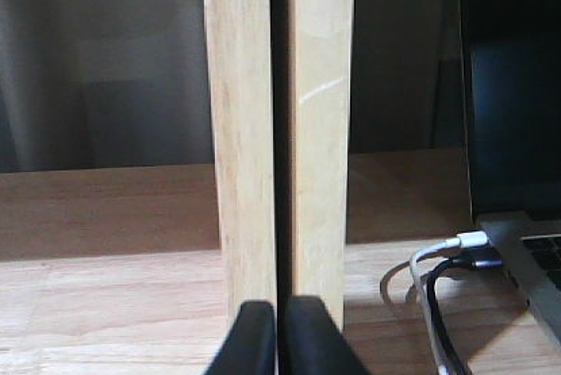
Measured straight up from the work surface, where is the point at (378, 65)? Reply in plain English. It's 4.5 centimetres up.
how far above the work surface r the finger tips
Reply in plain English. I'd estimate 15.6 centimetres.
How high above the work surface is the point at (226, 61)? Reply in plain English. Its height is 17.9 centimetres.
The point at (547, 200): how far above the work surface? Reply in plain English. It's 2.2 centimetres up.
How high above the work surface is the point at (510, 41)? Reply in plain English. Its height is 11.4 centimetres.
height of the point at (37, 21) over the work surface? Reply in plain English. Its height is 9.1 centimetres.
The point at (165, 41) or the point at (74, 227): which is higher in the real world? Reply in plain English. The point at (165, 41) is higher.
